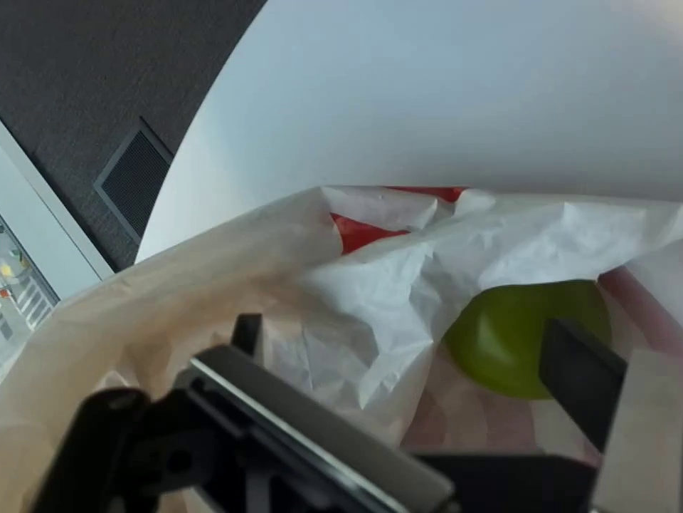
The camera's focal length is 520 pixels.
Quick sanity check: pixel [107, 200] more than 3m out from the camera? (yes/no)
No.

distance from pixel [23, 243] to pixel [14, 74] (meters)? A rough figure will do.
Around 0.5m.

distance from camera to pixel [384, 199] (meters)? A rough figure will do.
Around 0.2m.

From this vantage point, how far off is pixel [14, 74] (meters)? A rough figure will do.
Around 1.4m.

